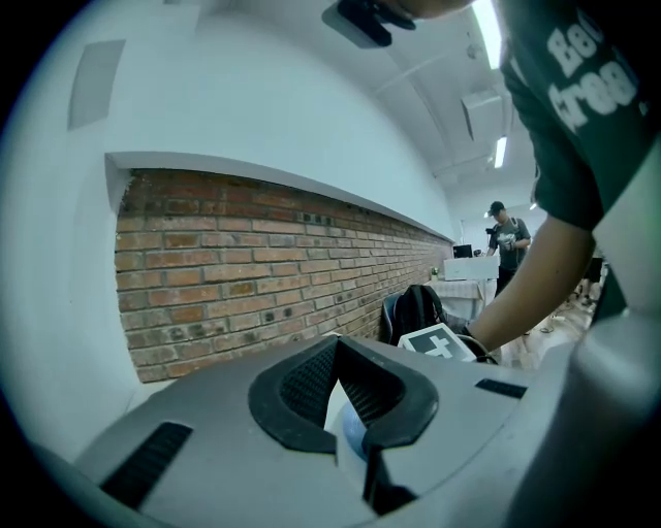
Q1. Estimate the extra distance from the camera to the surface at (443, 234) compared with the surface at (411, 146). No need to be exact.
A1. Estimated 20 in.

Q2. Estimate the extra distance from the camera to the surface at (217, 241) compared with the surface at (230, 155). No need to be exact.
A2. Estimated 4 in.

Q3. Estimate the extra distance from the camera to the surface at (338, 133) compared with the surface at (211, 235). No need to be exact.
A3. Estimated 11 in.

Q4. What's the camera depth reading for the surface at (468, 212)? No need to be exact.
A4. The surface at (468, 212) sits about 138 in away.

